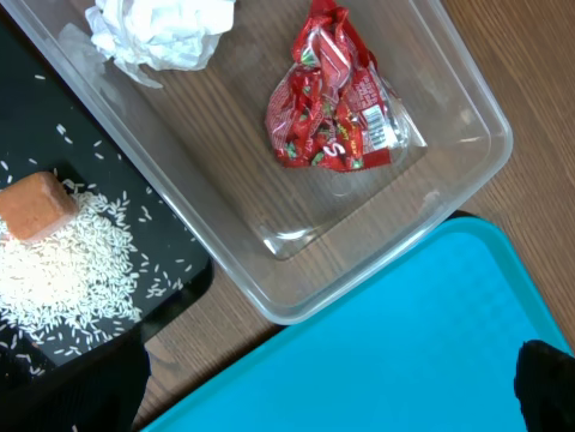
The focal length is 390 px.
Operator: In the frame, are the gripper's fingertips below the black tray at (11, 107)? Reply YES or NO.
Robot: YES
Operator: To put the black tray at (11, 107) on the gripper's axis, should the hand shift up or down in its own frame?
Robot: up
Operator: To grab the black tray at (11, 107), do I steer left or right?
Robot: left
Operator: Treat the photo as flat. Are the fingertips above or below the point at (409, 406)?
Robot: above
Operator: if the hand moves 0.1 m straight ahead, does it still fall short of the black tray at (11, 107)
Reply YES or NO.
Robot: YES
